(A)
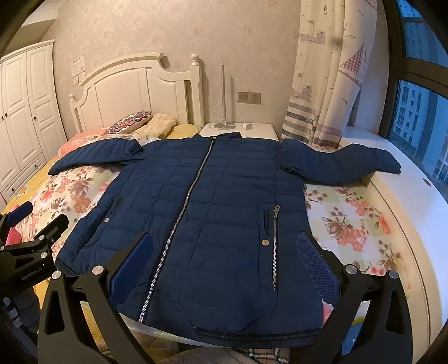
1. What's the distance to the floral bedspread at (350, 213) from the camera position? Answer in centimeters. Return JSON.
{"value_cm": 32.7}
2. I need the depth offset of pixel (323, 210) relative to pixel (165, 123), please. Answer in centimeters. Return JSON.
{"value_cm": -77.5}
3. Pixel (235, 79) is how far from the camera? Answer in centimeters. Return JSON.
{"value_cm": 106.3}
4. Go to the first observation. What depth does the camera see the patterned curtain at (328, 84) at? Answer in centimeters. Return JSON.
{"value_cm": 47.1}
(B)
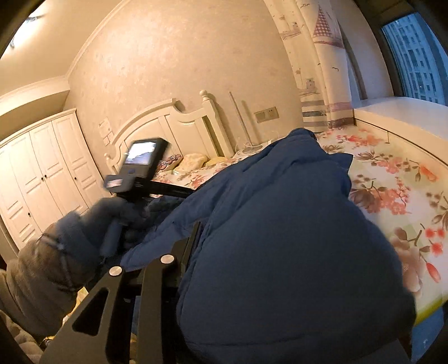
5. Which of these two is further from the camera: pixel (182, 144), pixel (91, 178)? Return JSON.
{"value": "pixel (91, 178)"}
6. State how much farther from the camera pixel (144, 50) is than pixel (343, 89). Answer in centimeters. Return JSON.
{"value_cm": 68.5}
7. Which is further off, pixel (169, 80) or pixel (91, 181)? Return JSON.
{"value": "pixel (91, 181)"}
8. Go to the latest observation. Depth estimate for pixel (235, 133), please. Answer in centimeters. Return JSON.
{"value_cm": 128.2}
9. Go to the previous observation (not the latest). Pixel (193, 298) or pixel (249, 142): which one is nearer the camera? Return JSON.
{"value": "pixel (193, 298)"}
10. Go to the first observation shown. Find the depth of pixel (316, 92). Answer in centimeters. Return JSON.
{"value_cm": 74.7}
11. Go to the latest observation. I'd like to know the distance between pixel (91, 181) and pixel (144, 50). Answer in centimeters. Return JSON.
{"value_cm": 170.0}
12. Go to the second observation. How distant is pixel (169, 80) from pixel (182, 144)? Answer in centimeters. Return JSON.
{"value_cm": 58.2}
